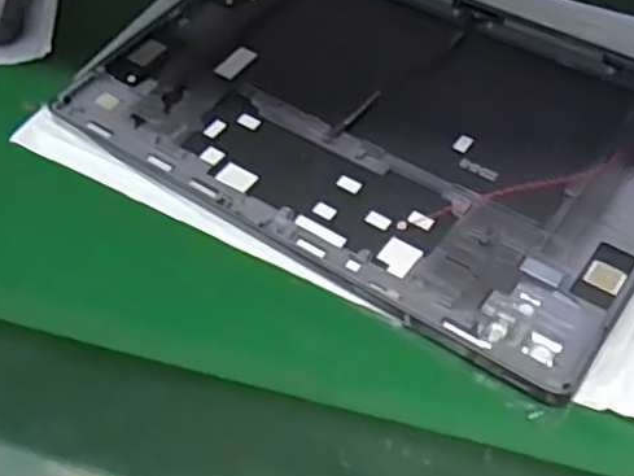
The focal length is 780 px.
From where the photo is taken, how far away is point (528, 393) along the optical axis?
0.844ft

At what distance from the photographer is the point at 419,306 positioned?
277 mm

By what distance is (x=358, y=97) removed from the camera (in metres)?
0.35

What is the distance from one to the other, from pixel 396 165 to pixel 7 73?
0.632 ft

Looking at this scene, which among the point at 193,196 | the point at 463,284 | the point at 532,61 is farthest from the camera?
the point at 532,61

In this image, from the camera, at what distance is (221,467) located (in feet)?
0.79

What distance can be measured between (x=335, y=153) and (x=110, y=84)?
113mm

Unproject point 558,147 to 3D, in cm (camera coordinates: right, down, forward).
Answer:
(10.1, -3.8, 32.1)

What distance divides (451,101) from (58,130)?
0.17m

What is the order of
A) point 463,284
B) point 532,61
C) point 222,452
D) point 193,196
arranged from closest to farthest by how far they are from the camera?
point 222,452, point 463,284, point 193,196, point 532,61

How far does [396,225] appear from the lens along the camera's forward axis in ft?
0.99

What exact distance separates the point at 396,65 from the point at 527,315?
0.464 feet

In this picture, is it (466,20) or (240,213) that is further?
(466,20)

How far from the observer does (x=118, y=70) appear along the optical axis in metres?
0.37

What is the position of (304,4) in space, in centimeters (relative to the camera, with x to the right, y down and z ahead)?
(-0.6, -11.6, 38.9)

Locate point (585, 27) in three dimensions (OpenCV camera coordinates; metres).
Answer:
(0.126, -0.098, 0.359)

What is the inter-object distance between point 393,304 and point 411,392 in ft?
0.12

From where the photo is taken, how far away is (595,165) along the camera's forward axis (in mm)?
308

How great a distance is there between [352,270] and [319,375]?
47mm

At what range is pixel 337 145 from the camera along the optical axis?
32.9 cm

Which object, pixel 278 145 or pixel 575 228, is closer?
pixel 575 228

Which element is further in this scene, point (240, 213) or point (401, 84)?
point (401, 84)

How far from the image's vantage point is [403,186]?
12.38 inches
